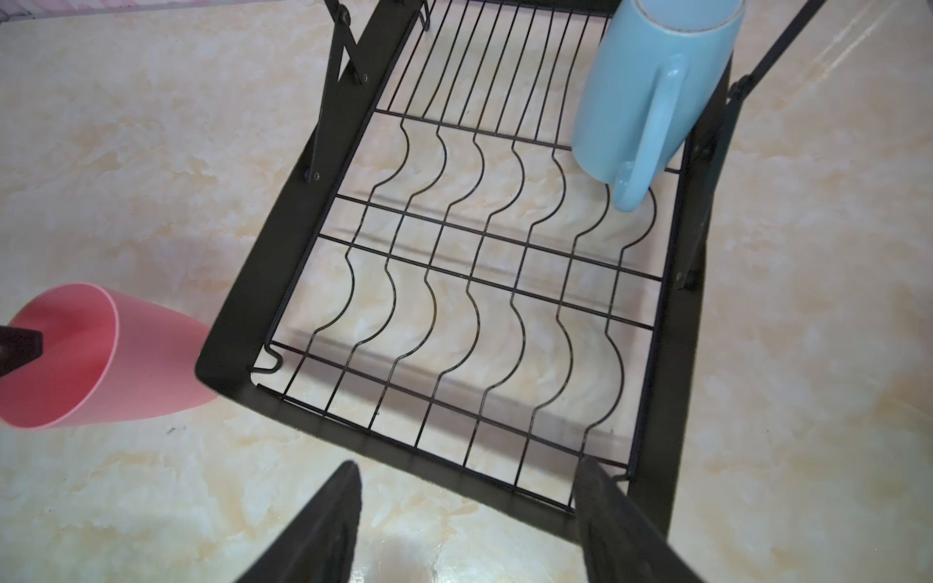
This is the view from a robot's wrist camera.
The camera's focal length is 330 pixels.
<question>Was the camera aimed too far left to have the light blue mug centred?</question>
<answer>yes</answer>
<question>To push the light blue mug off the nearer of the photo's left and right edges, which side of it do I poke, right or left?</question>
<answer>left</answer>
